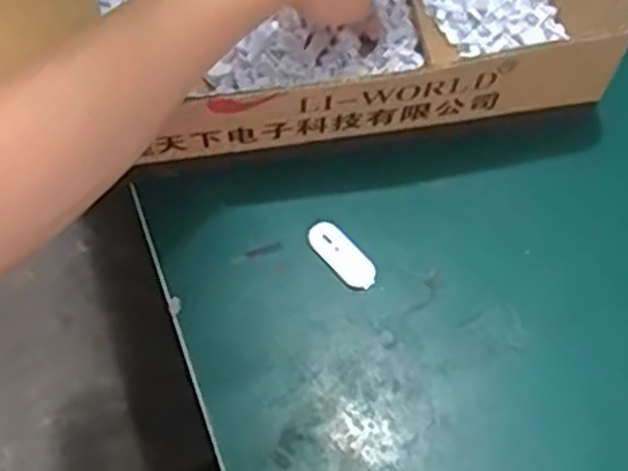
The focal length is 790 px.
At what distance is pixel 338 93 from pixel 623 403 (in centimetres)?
23.0

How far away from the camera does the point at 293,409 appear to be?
43.4 cm

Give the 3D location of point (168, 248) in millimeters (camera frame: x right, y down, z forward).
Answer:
(-89, 8, 479)

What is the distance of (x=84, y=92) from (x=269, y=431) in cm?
20.2

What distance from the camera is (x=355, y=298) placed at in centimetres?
46.4

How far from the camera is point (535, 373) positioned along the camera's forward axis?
0.448 meters

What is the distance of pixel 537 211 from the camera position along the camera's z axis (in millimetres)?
494

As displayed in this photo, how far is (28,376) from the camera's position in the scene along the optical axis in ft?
3.962

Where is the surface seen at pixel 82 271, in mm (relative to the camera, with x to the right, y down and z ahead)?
(-386, 59, 1307)

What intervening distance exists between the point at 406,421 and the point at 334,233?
120mm

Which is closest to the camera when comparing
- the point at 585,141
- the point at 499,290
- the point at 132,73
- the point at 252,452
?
the point at 132,73

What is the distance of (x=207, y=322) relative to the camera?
45.7 cm

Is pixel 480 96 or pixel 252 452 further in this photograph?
pixel 480 96

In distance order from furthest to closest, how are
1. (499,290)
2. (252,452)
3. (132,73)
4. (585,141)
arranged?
(585,141)
(499,290)
(252,452)
(132,73)

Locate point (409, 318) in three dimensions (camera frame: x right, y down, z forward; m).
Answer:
(0.054, 0.047, 0.458)

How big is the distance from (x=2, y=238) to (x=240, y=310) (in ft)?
0.522

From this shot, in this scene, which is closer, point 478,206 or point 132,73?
point 132,73

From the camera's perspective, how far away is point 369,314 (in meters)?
0.460

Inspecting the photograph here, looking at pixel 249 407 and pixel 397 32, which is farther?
pixel 397 32

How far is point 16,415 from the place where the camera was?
1154 mm

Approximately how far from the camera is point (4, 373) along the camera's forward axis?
1195 mm

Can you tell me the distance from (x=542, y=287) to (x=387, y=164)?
120 mm

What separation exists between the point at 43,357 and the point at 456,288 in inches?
36.11
